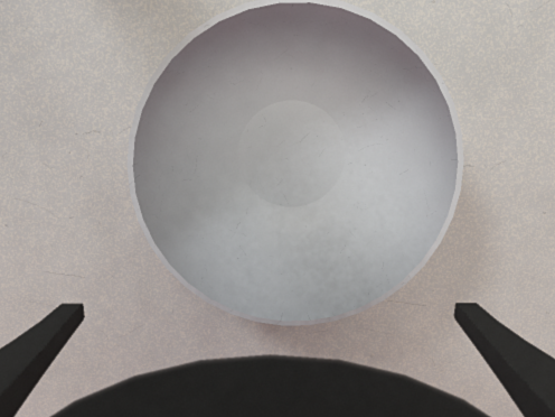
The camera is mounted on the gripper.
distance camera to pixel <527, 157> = 310 mm.
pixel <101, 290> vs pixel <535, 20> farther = Pixel <101, 290>.
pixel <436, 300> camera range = 341 mm.
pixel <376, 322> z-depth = 346 mm.
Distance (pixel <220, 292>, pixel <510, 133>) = 212 mm.
